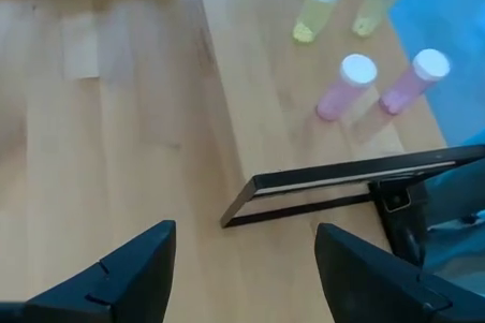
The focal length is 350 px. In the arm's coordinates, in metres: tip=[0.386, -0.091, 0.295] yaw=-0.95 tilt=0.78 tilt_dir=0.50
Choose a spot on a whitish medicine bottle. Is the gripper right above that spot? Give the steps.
Whitish medicine bottle: pixel (430, 68)
Where the gripper would land: (195, 307)
Offset right in the picture ≈ 0.171 m
Offset up in the picture ≈ 0.164 m
Picture right, in the arm's axes = (cos(yaw), sin(yaw)) = (cos(-0.95), sin(-0.95)) = (0.582, -0.813)
Picture up, in the arm's axes = (-sin(yaw), cos(yaw)) = (0.813, 0.582)
Move = offset right × picture right + offset up × picture up = 0.171 × (0.582, -0.813) + 0.164 × (0.813, 0.582) = (0.233, -0.044) m
Target = tip + move = (0.386, -0.091) + (0.233, -0.044) = (0.619, -0.135) m
Distance to move = √(0.233² + (-0.044)²) = 0.237 m
Lined up (within 0.02 m)? 0.237 ≥ 0.02, so no
